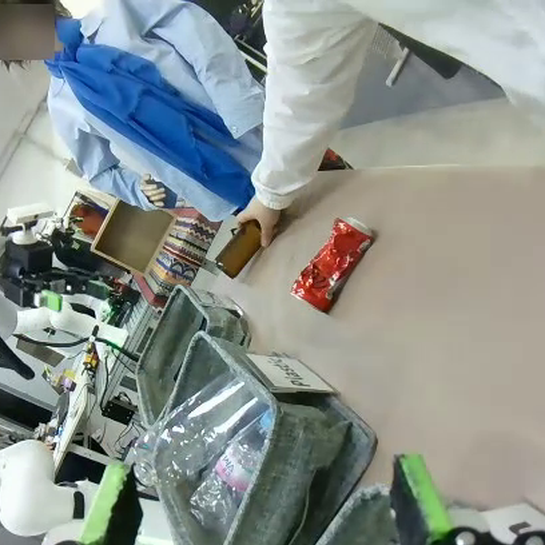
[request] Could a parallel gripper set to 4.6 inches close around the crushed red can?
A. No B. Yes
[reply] B. Yes
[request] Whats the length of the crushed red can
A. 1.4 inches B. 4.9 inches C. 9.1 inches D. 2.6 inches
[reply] B. 4.9 inches
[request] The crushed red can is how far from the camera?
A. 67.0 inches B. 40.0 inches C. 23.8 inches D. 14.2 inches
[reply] C. 23.8 inches
